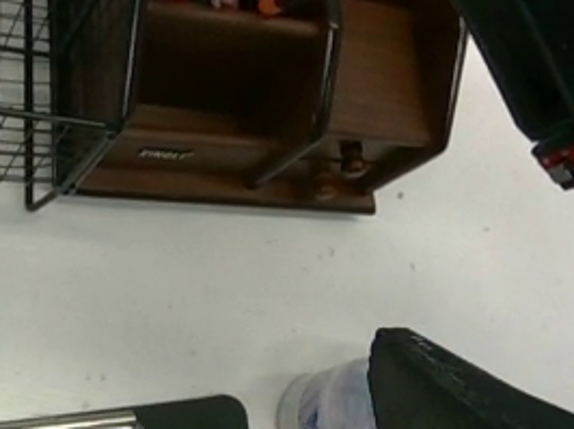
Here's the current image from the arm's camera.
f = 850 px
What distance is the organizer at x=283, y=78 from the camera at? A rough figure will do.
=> The z-distance from the camera to the organizer at x=283, y=78 is 44 cm.
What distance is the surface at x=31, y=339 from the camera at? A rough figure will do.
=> The z-distance from the camera to the surface at x=31, y=339 is 40 cm.
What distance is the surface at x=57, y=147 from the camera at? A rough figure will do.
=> The z-distance from the camera to the surface at x=57, y=147 is 40 cm.
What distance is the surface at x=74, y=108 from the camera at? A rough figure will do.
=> The z-distance from the camera to the surface at x=74, y=108 is 40 cm.
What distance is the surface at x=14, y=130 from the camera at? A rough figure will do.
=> The z-distance from the camera to the surface at x=14, y=130 is 42 cm.
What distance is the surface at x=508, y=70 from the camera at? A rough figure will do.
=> The z-distance from the camera to the surface at x=508, y=70 is 30 cm.
